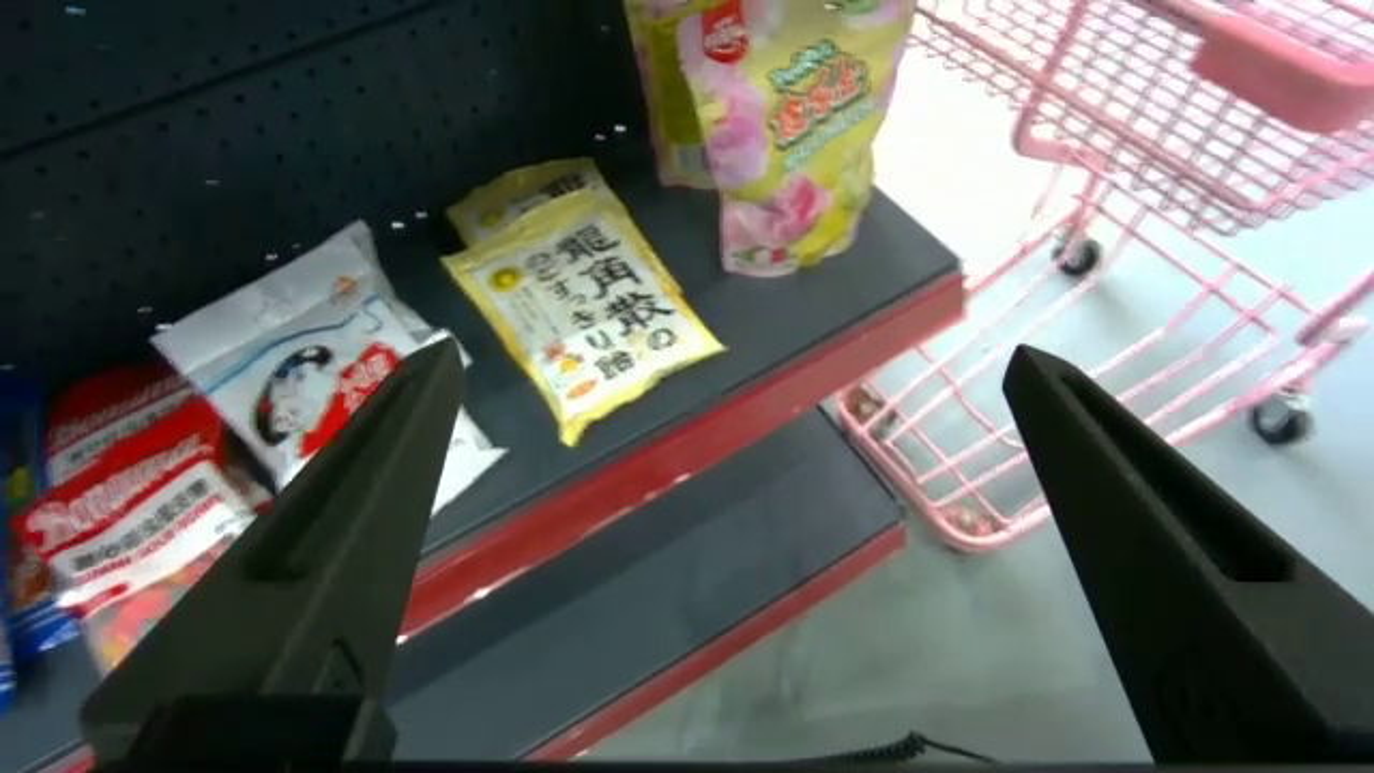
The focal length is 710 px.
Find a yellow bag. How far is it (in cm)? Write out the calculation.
Position in the image: (569, 286)
Edges: (511, 353), (656, 256)
Apparent span = √((656 − 511)² + (353 − 256)²) = 174 px
Physical span ≈ 13.5 cm
Depth = focal length × physical span / apparent span = 710 × 13.5 / 174 = 55.1 cm
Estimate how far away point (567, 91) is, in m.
0.59
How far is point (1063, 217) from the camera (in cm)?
104.9
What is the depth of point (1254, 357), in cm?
107.5
